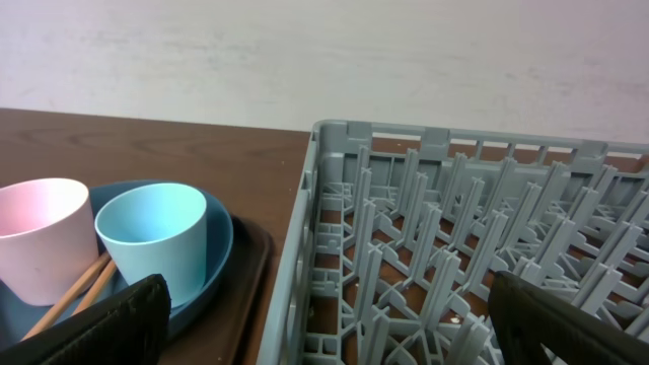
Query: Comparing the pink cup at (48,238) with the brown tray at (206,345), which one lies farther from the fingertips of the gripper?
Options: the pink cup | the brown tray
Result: the pink cup
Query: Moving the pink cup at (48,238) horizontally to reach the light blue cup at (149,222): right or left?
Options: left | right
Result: right
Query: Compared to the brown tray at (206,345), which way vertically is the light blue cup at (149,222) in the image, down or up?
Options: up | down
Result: up
